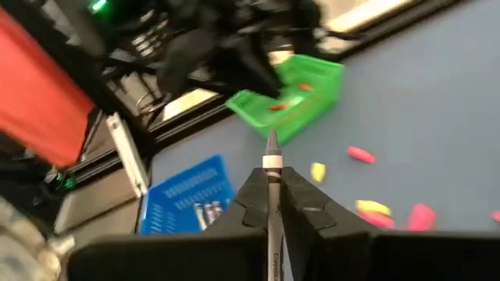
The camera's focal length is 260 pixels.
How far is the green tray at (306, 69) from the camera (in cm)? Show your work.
Real size ≈ 15.3 cm
Edge pixels: (251, 125), (332, 62)
Size in the image = √((332 − 251)² + (125 − 62)²) = 103 px
Distance = focal length × real size / size in the image = 260 × 15.3 / 103 = 38.6 cm
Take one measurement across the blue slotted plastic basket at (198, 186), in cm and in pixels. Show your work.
Real size ≈ 11.8 cm
Edge pixels: (140, 227), (229, 182)
Size in the image = √((229 − 140)² + (227 − 182)²) = 100 px
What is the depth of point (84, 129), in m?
2.966
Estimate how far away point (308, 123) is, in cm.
38.9
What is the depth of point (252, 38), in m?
0.278
